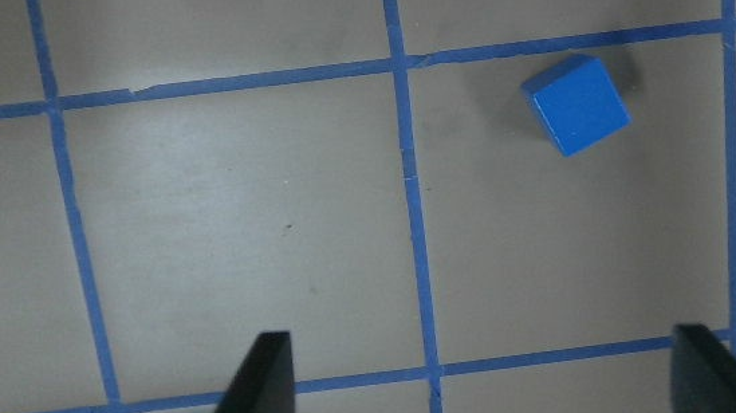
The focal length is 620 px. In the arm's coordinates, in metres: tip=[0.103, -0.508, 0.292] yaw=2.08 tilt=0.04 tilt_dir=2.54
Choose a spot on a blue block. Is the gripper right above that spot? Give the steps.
Blue block: pixel (573, 97)
Where the gripper would land: (436, 158)
Gap right in the picture ≈ 0.088 m
Gap up in the picture ≈ 0.046 m
Picture right, in the arm's axes = (cos(yaw), sin(yaw)) = (cos(2.08), sin(2.08)) = (-0.487, 0.873)
Picture up, in the arm's axes = (-sin(yaw), cos(yaw)) = (-0.873, -0.487)
Move = gap right × picture right + gap up × picture up = 0.088 × (-0.487, 0.873) + 0.046 × (-0.873, -0.487) = (-0.083, 0.054) m
Target = tip + move = (0.103, -0.508) + (-0.083, 0.054) = (0.020, -0.454) m
Length of the move = √((-0.083)² + 0.054²) = 0.099 m
Lined up (within 0.02 m)? 0.099 ≥ 0.02, so no
